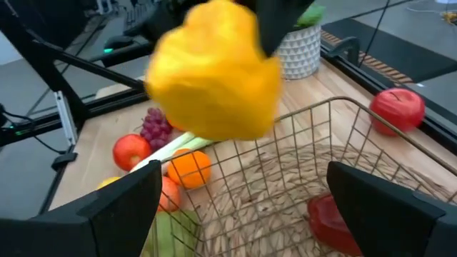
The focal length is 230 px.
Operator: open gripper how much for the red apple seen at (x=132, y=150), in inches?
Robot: The red apple seen at (x=132, y=150): about 3 in.
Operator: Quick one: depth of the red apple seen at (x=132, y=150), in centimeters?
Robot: Approximately 44 cm.
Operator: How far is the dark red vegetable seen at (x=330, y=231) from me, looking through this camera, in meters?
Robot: Roughly 0.26 m from the viewpoint.
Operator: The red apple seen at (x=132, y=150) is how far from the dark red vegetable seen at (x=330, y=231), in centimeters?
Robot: My estimate is 36 cm.
